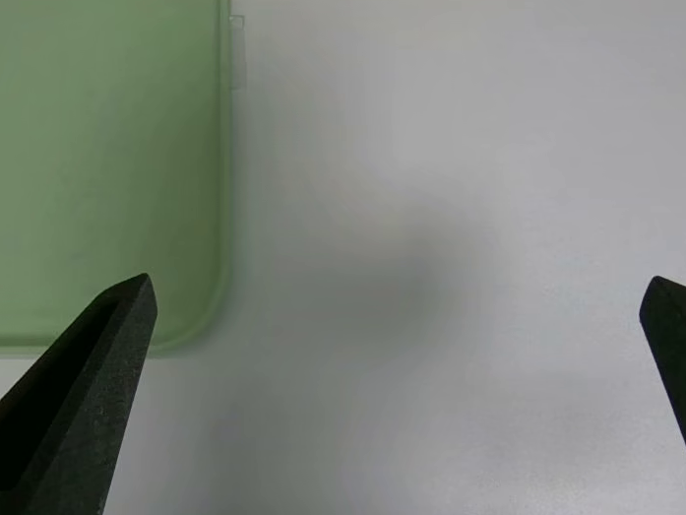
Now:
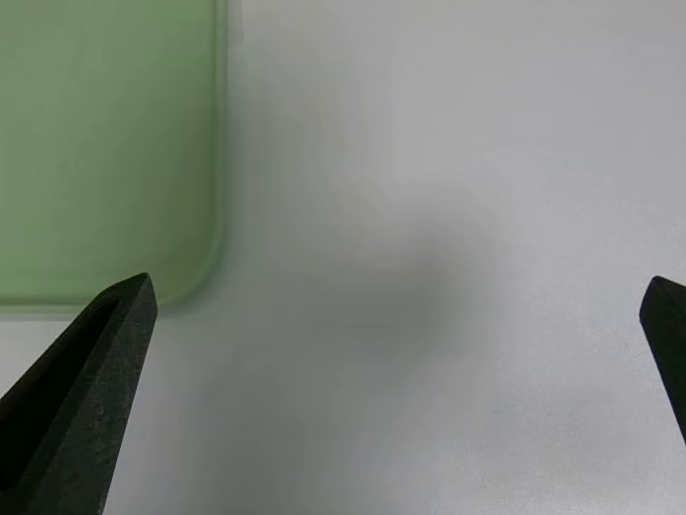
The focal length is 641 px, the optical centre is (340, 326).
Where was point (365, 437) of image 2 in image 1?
[370, 472]
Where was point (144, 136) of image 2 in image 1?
[150, 176]
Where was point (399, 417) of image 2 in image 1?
[403, 452]
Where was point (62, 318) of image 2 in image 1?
hidden
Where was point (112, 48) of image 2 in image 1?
[118, 90]
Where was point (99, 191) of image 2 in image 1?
[107, 231]
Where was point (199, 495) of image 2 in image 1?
out of view
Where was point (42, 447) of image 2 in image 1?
on the gripper
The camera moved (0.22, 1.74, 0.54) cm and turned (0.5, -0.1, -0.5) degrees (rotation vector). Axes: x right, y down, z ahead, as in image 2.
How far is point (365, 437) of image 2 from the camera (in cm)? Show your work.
Same point in image 1: (370, 472)
Lens distortion: small
Corrected for the turn = (370, 472) rotated by (-0.5, 0.1, 0.5) degrees = (370, 478)
Disparity in y = 478 - 437 = 41 px
Pixels from centre = 478 - 326 = 152 px
Depth = (focal length * move down - pixels from centre * move ahead) / disparity = (641 * 1.74 - 152 * 0.54) / 41 = (1115.34 - 82.08) / 41 = 1033.26 / 41 = 25.2 cm
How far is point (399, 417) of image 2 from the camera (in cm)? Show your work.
Same point in image 1: (403, 452)
Lens distortion: small
Corrected for the turn = (403, 452) rotated by (-0.5, 0.1, 0.5) degrees = (403, 458)
Disparity in y = 458 - 417 = 41 px
Pixels from centre = 458 - 326 = 132 px
Depth = (focal length * move down - pixels from centre * move ahead) / disparity = (641 * 1.74 - 132 * 0.54) / 41 = (1115.34 - 71.28) / 41 = 1044.06 / 41 = 25.5 cm
